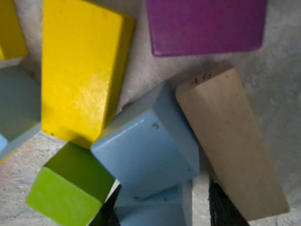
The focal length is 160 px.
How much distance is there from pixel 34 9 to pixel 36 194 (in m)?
0.078

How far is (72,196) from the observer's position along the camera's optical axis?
0.078m

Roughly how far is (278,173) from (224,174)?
0.037m

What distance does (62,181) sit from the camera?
0.075 m

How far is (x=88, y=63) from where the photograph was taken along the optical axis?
66mm

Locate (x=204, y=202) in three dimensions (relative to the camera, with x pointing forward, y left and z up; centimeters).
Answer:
(10.7, -3.5, -5.2)

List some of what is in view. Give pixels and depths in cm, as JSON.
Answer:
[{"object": "blue block", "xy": [154, 220], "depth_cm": 7.3}]

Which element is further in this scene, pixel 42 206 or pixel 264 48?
pixel 42 206

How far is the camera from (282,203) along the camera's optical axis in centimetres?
7.6

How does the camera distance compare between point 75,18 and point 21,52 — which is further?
point 21,52

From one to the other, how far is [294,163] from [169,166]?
72 millimetres

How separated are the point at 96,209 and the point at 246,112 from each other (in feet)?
0.245

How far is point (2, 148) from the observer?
0.239 feet

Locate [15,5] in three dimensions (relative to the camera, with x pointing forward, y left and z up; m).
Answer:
(0.076, 0.061, 0.046)

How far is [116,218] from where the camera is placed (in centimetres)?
8.0

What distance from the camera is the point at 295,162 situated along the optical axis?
8.2 centimetres

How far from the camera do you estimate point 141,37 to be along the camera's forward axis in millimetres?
71
